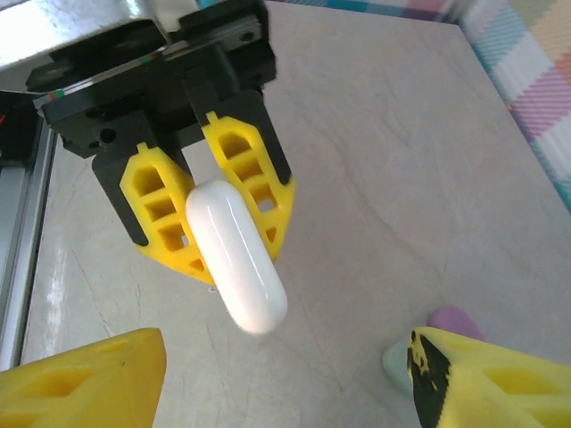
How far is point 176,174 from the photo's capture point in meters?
0.141

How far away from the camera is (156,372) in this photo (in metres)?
0.089

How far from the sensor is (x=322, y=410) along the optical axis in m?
0.327

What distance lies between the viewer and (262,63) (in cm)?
15.6

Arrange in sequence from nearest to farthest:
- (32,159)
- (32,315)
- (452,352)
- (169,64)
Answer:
(452,352), (169,64), (32,315), (32,159)

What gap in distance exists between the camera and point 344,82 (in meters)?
0.558

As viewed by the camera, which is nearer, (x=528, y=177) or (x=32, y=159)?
(x=32, y=159)

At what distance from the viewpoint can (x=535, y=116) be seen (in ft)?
1.982

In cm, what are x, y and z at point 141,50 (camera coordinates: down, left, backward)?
(-6.1, 5.1, -12.8)

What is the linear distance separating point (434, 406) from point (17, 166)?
1.457ft

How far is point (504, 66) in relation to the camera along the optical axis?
0.659 metres

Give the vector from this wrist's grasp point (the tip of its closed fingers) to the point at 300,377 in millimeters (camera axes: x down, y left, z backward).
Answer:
(122, -17, -244)

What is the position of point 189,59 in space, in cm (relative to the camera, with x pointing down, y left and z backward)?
(-5.8, 3.4, -12.9)

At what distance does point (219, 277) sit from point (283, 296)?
24 millimetres

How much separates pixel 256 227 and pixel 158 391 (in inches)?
2.42

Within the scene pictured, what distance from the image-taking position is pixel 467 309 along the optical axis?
41.1cm

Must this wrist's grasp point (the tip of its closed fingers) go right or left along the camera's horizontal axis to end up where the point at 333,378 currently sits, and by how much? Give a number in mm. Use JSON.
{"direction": "right", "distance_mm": 49}

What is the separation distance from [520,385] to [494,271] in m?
0.441

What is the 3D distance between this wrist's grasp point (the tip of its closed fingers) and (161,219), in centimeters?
7.2

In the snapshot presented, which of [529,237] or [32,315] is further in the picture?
[529,237]

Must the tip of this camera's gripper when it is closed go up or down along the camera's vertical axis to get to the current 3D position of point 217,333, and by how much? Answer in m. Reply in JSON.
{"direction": "down", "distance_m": 0.080}

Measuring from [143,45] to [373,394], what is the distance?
0.352 m

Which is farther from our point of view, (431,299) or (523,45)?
(523,45)

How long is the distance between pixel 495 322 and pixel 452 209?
0.153 metres

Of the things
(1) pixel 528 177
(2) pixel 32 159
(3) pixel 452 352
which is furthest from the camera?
(1) pixel 528 177

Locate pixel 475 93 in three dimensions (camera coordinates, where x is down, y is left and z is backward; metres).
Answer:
(-0.220, -0.351, -0.627)

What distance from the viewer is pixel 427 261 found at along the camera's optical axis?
431mm
